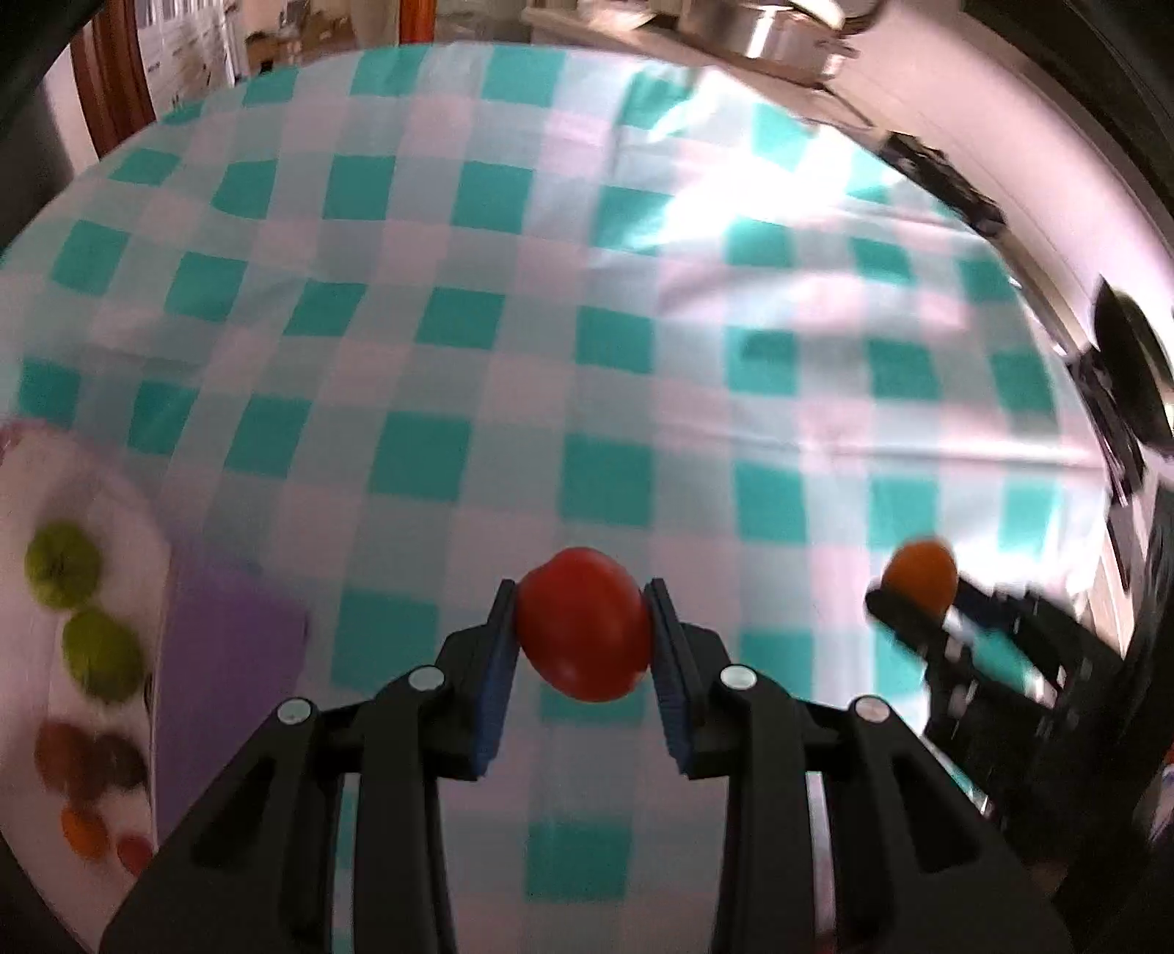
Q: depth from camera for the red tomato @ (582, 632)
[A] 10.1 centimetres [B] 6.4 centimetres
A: [A]
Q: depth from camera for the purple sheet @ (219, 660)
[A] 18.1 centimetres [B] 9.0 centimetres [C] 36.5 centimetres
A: [A]
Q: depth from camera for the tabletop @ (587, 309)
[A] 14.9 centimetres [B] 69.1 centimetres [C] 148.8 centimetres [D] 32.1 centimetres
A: [D]
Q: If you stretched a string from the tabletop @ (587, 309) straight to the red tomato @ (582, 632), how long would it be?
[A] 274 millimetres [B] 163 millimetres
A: [A]
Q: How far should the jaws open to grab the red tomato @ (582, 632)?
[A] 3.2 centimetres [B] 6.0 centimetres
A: [A]
